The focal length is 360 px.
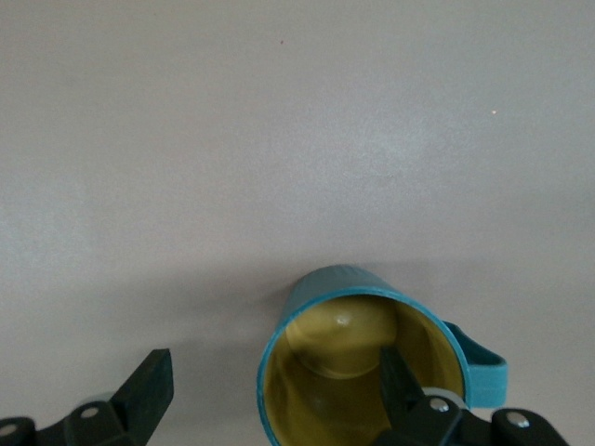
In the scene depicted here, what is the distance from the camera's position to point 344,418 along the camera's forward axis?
7.31 inches

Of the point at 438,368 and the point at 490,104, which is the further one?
the point at 490,104

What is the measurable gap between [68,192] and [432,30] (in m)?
0.258

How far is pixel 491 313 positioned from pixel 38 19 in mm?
350

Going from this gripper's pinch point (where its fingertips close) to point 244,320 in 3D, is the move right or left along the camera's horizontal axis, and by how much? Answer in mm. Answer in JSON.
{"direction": "left", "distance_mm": 25}

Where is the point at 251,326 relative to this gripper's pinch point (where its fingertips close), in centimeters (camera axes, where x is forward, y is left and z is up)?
(6.8, 2.0, -0.6)

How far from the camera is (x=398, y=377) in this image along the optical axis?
12.2cm

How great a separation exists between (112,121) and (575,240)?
1.005 ft

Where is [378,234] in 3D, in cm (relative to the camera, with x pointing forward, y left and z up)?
(22.8, -5.0, -0.6)

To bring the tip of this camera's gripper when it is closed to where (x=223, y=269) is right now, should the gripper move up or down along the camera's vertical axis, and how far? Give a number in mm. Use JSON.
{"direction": "up", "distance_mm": 30}

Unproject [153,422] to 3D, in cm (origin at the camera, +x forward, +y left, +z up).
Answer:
(13.0, 5.3, -7.2)

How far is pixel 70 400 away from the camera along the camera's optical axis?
0.237 m

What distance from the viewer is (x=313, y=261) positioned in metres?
0.230

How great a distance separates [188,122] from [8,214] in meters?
0.135

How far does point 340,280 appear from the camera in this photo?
7.02 inches

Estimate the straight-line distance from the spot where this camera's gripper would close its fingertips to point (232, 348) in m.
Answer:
0.079

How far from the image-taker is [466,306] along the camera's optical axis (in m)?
0.227

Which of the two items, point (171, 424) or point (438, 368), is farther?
point (171, 424)

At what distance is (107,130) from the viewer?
9.21 inches

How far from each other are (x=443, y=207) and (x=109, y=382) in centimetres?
24.6

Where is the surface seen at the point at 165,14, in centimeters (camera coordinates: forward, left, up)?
(23.2, 8.8, 13.7)

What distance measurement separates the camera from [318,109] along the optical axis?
22.9 centimetres

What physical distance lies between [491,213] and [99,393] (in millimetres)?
276

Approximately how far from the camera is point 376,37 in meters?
0.227
